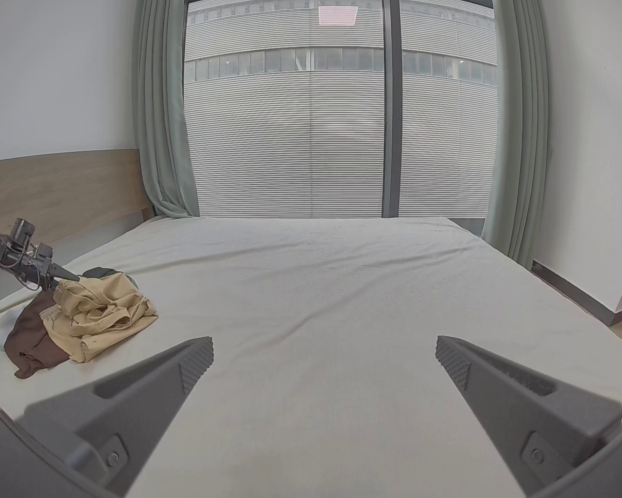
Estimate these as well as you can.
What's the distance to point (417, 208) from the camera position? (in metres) around 1.4m
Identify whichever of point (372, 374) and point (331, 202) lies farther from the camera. point (331, 202)
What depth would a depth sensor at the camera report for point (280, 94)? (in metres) around 1.3m
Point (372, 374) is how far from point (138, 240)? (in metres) around 1.2m
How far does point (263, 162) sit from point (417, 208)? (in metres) around 1.0m
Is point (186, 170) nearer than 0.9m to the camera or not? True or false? false
